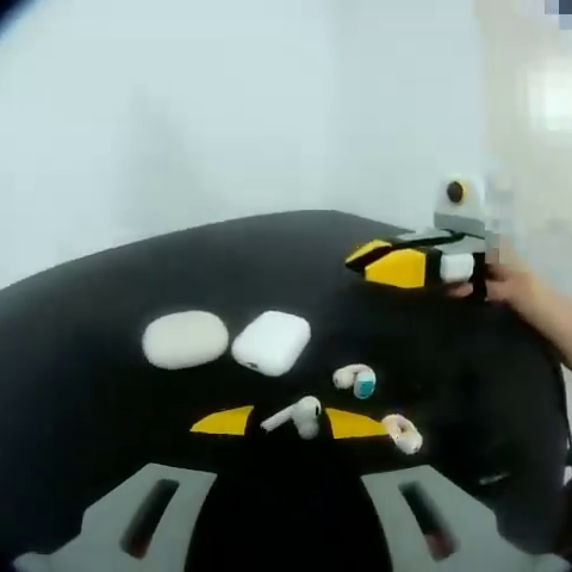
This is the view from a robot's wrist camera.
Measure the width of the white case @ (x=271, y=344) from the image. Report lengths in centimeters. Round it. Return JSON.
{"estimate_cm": 4}

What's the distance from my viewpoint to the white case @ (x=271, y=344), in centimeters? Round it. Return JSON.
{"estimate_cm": 17}

